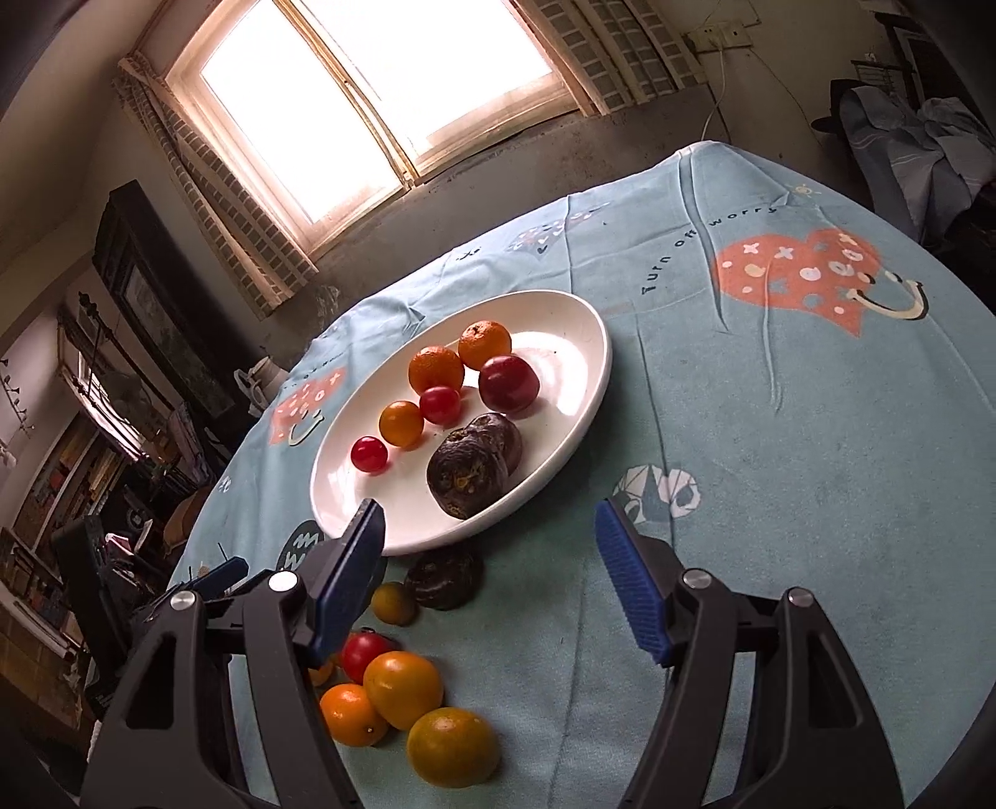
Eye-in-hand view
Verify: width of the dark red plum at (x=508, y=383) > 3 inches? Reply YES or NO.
NO
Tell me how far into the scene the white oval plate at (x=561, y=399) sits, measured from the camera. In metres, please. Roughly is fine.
around 0.25 metres
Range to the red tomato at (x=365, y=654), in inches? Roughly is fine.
around 6 inches
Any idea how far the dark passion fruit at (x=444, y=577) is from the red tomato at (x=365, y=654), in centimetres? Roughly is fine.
around 6 centimetres
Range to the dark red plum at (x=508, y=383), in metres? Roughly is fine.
around 0.25 metres
